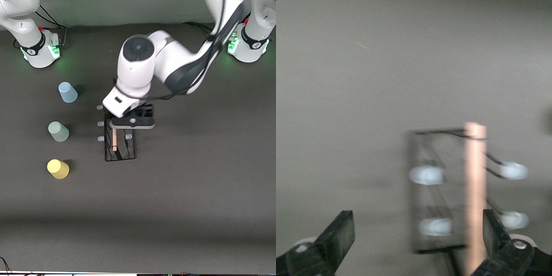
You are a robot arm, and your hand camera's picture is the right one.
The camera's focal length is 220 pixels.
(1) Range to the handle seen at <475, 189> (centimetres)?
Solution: Approx. 25 cm
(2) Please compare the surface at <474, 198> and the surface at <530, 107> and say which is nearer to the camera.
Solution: The surface at <474, 198>
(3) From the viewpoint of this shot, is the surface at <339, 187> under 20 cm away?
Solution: No
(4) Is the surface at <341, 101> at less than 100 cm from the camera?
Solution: Yes
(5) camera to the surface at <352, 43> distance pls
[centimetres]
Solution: Approx. 40 cm
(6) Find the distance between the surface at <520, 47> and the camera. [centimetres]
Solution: Approx. 41 cm
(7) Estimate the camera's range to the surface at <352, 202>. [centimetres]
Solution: Approx. 41 cm
